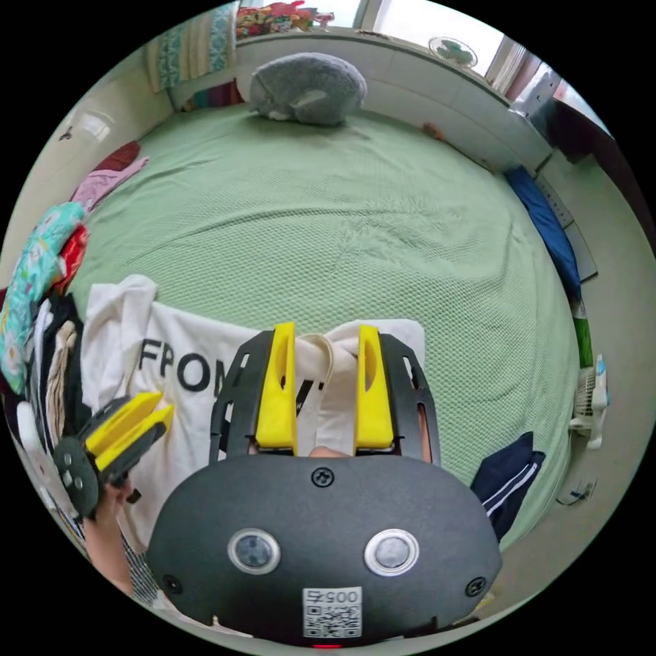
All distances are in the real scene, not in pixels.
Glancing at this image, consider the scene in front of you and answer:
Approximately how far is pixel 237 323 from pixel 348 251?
184 mm

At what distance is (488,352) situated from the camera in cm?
24.4

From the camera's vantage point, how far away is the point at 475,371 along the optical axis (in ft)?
0.760

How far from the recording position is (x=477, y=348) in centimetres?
24.2

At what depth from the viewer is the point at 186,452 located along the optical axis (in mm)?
163

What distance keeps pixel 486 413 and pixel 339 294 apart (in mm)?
285

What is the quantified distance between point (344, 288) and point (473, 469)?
0.333 meters

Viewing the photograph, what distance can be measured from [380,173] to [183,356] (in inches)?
20.80

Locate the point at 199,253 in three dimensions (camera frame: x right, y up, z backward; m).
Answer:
(-0.198, 0.119, -0.234)

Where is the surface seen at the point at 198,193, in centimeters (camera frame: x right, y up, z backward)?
(-26.8, 28.2, -27.0)

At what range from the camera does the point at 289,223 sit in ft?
0.876

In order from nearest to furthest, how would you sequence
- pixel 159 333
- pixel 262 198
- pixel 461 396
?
pixel 159 333 < pixel 461 396 < pixel 262 198

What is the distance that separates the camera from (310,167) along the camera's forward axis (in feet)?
1.079

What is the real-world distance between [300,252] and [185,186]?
13.94 inches

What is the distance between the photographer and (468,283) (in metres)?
0.272

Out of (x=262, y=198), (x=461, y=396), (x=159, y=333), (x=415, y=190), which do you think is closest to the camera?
(x=159, y=333)

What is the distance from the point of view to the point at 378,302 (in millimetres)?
242

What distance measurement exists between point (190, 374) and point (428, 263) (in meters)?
0.376

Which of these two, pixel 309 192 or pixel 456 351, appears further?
pixel 309 192

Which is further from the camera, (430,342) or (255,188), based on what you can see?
(255,188)

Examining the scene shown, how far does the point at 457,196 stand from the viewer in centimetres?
37.0

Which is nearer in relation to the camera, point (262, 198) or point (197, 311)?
point (197, 311)

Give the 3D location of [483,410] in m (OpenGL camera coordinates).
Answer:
(0.231, -0.118, -0.217)
